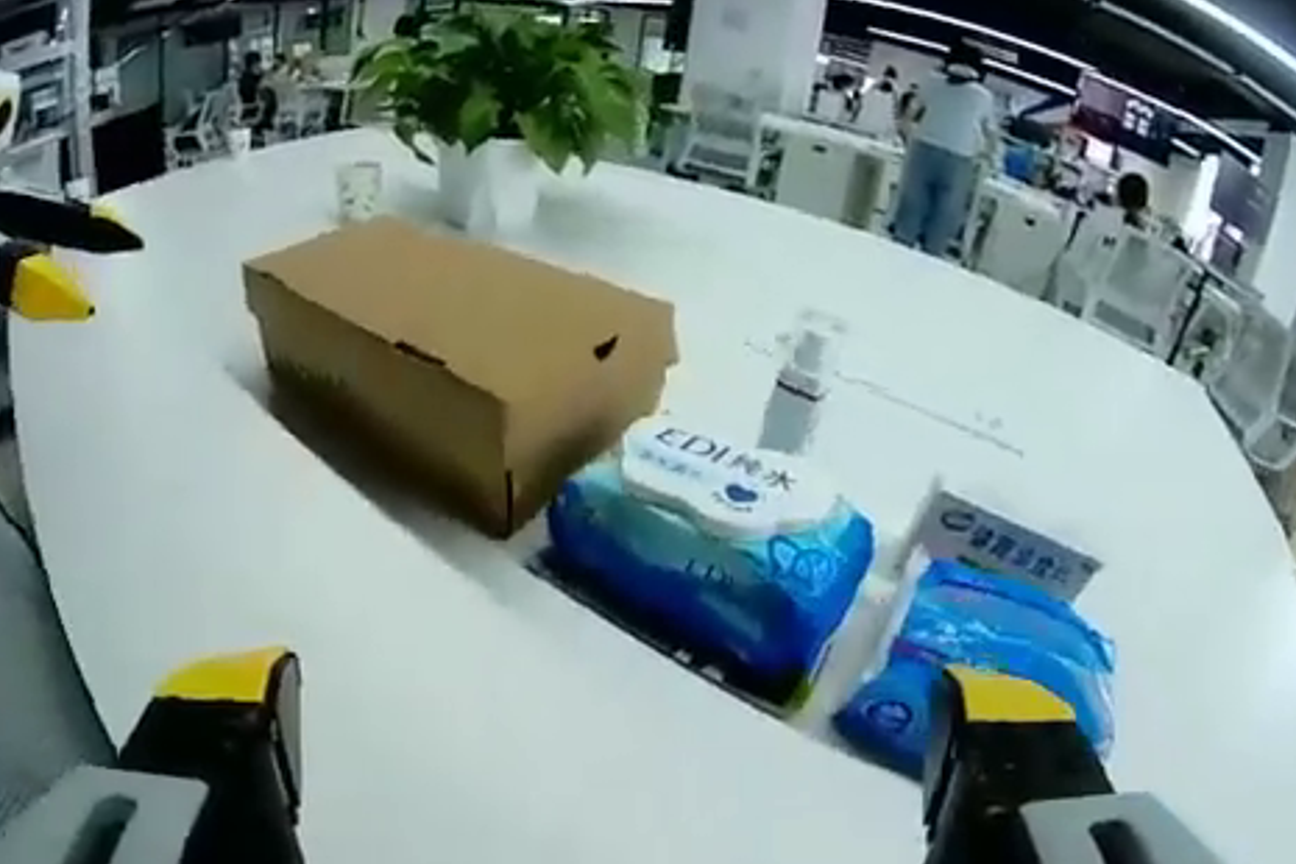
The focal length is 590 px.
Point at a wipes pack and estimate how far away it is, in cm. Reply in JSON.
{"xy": [726, 547], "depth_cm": 23.9}
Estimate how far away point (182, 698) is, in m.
0.072
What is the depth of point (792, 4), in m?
4.203
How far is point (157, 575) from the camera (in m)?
0.241
